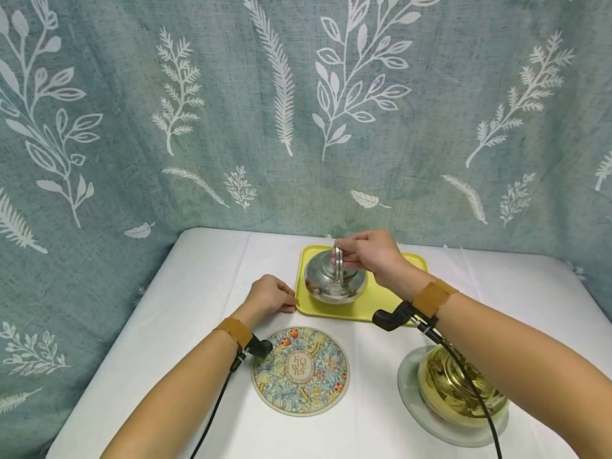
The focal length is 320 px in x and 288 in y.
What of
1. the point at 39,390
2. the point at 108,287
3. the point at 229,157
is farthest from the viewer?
the point at 229,157

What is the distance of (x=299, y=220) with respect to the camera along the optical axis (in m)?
0.823

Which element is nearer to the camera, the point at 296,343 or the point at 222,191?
the point at 296,343

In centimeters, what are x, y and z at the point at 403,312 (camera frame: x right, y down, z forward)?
(13.6, 12.9, 44.5)

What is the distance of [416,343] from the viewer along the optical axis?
0.629 meters

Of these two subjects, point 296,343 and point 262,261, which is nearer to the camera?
point 296,343

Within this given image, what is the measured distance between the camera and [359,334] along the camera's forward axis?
641 mm

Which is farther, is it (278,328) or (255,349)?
(278,328)

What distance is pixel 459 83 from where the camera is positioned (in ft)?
1.735

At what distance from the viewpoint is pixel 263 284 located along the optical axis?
2.036 feet

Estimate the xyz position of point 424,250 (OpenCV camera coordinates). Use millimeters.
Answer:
(313, 61, 846)

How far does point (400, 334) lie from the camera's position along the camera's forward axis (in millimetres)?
644

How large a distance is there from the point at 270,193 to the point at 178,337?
404 mm

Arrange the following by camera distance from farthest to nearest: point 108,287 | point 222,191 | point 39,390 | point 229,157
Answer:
point 222,191 > point 229,157 > point 108,287 > point 39,390

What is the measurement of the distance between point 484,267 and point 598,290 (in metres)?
0.245

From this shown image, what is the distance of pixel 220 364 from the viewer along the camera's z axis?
453mm

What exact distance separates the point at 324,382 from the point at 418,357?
7.17 inches

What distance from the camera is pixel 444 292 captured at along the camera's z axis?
41.1 centimetres

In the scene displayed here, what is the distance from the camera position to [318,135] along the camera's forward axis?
62.3 centimetres

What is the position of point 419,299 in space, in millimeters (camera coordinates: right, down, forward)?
(149, 102, 420)

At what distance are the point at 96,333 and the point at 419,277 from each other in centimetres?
58.3

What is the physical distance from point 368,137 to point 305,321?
1.424 feet

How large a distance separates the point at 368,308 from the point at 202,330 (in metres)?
0.350
